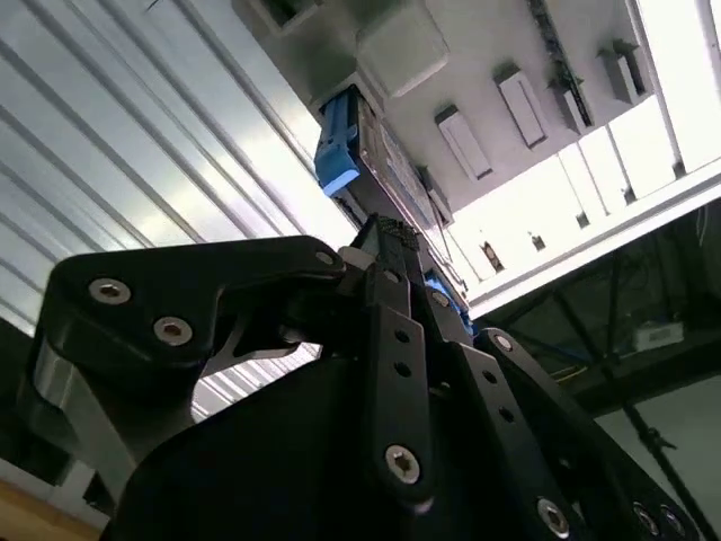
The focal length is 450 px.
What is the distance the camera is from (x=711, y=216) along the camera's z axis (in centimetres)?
127.8

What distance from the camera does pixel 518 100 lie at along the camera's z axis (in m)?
0.31

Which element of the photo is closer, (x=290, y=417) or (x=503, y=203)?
(x=290, y=417)

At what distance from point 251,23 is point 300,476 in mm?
303

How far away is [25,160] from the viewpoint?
345 mm

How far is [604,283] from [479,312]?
1.13m

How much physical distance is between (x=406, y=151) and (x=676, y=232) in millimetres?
1319

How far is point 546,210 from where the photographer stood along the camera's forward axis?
1.228ft

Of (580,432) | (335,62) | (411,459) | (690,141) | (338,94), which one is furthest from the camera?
(690,141)

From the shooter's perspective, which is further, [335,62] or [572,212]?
[572,212]

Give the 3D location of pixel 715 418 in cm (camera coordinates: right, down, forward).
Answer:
(133.7, 56.2, 165.2)

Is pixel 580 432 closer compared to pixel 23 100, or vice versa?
pixel 580 432

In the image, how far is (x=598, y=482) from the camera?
0.09 m

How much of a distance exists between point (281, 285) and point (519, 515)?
64 mm

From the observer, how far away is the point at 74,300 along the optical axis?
67 mm

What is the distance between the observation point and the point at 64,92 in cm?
31.8

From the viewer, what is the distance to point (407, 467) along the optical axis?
0.07 metres

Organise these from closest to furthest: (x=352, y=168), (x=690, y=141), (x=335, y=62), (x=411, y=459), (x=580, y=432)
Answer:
(x=411, y=459), (x=580, y=432), (x=352, y=168), (x=335, y=62), (x=690, y=141)

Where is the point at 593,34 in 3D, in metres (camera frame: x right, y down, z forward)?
(0.156, -0.155, 0.293)

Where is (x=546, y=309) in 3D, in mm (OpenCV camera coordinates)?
(595, 129, 1408)

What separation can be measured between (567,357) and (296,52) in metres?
1.24

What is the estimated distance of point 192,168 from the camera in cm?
35.1

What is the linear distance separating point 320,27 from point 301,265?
24.3 centimetres
